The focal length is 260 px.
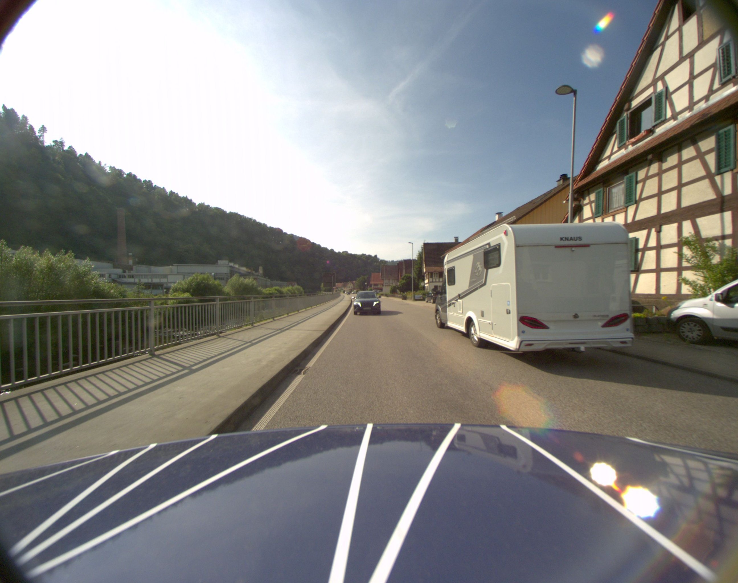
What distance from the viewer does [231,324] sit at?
28.1 ft

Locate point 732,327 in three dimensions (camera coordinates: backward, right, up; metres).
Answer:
(-5.21, 7.28, -0.66)

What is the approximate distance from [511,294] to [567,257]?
4.20ft

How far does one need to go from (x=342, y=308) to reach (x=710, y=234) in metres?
20.3

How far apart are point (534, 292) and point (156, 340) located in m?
7.39

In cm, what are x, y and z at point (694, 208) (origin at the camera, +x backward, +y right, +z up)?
(-772, 963, 255)

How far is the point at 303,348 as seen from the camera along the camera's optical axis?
7157mm

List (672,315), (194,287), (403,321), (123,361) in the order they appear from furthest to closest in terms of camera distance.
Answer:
(194,287), (403,321), (123,361), (672,315)

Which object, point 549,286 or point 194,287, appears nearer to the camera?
point 549,286

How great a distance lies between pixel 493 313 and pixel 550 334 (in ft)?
5.70

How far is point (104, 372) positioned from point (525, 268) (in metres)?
7.53

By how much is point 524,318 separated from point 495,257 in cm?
145

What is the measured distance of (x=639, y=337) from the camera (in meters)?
3.70

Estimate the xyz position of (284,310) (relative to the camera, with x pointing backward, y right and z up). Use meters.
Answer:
(-14.36, -4.74, -0.87)

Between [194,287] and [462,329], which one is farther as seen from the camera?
[194,287]

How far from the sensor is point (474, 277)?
6.55 m

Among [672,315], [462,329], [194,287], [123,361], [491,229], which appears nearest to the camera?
[672,315]

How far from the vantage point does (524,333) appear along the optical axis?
4.44 metres

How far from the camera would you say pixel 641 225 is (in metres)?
3.83

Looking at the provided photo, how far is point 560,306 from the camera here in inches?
146

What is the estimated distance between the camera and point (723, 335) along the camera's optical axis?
5383mm

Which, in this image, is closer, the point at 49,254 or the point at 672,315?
the point at 672,315

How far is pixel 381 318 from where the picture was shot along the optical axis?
15.9m
